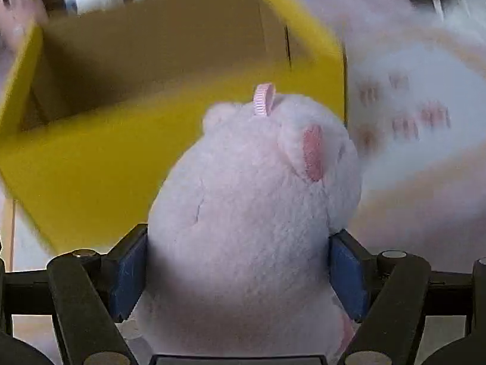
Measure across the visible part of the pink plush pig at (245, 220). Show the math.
Real span ~ 5.4 cm
Opposite edges: (148, 216), (344, 226)
Apparent span = sqrt((344 - 148)**2 + (226 - 216)**2) = 196 px
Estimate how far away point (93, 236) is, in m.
0.322
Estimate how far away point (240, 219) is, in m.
0.108
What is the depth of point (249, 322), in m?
0.108
